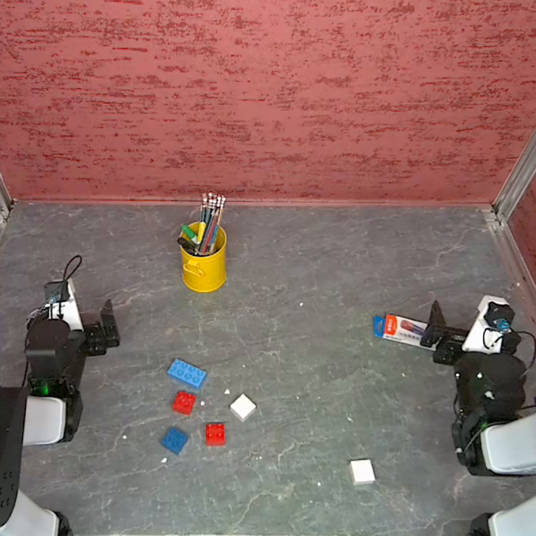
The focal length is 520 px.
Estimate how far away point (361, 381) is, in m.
0.96
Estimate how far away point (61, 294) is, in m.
0.79
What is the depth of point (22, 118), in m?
1.09
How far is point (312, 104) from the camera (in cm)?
105.3
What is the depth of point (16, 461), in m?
0.50
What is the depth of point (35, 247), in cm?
115.3
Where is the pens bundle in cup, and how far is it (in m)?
(200, 239), 1.018 m
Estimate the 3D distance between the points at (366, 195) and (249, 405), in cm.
59.6
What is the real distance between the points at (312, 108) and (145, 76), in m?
0.34
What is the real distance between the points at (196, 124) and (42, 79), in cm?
31.0
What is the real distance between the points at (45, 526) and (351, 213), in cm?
89.2
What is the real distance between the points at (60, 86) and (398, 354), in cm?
83.6
